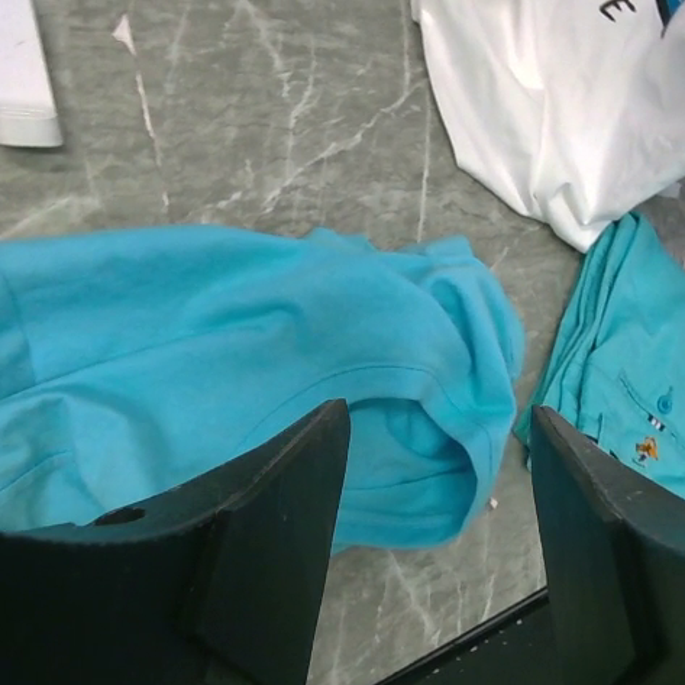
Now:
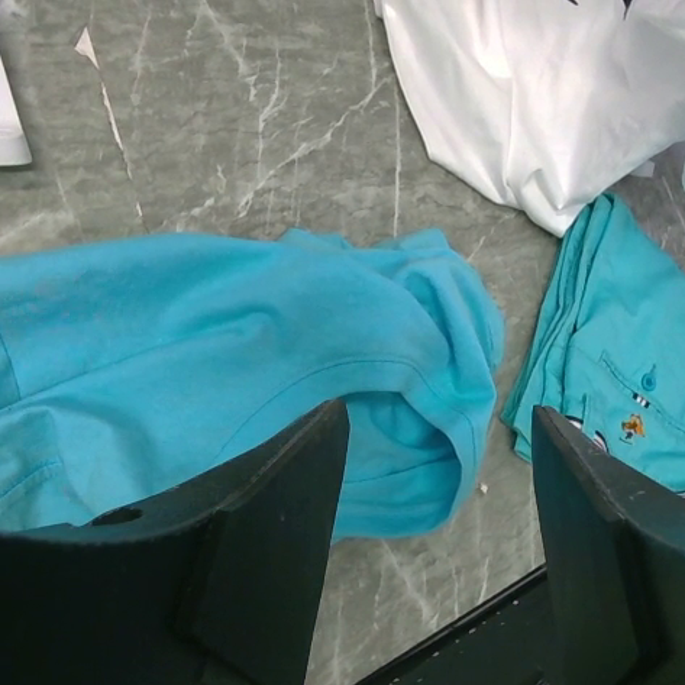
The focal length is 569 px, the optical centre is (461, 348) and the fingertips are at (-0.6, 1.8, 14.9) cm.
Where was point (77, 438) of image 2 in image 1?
[91, 428]
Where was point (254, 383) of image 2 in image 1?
[272, 382]
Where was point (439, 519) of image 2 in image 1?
[449, 532]
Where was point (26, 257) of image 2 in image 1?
[50, 240]
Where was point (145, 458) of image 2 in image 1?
[158, 452]
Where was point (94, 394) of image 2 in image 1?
[111, 384]
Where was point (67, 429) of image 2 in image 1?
[81, 418]
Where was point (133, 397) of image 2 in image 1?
[150, 389]
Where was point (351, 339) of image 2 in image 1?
[373, 343]
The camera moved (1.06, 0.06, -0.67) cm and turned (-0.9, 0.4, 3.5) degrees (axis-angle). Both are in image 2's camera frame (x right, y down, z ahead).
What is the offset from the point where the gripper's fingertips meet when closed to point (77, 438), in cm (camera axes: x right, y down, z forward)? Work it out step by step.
In image 1: (91, 428)
Lens distortion: small
With the camera's turn undone = (91, 428) rotated by (0.9, -0.4, -3.5) degrees = (92, 442)
Disparity in x = 92 - 77 = 15 px
Pixels from centre = 92 - 461 = -369 px
Depth = (focal length * move right - pixels from centre * move ahead) / disparity = (569 * 1.06 - (-369) * (-0.67)) / 15 = (603.14 - 247.23) / 15 = 355.91 / 15 = 23.7 cm
Right of the camera ~ -16.2 cm
Down from the camera ~ 3.8 cm
From the fingertips = (right, down, depth) - fingertips = (-16.2, 3.8, 23.7) - (-0.6, 1.8, 14.9) = (-15.6, 2.0, 8.8) cm
Between the fingers? no
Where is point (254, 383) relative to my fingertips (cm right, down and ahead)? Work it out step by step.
In image 1: (272, 382)
Lens distortion: small
With the camera's turn undone = (272, 382) rotated by (0.9, -0.4, -3.5) degrees = (270, 385)
Disparity in x = 270 - 254 = 16 px
Pixels from centre = 270 - 461 = -191 px
Depth = (focal length * move right - pixels from centre * move ahead) / disparity = (569 * 1.06 - (-191) * (-0.67)) / 16 = (603.14 - 127.97) / 16 = 475.17 / 16 = 29.7 cm
Right of the camera = (x - centre x) * depth / focal length = (254 - 461) * 29.7 / 569 = -10.8 cm
Down from the camera = (y - centre y) * depth / focal length = (383 - 348) * 29.7 / 569 = 1.8 cm
From the fingertips = (right, down, depth) - fingertips = (-10.8, 1.8, 29.7) - (-0.6, 1.8, 14.9) = (-10.2, 0.0, 14.8) cm
Between the fingers? no
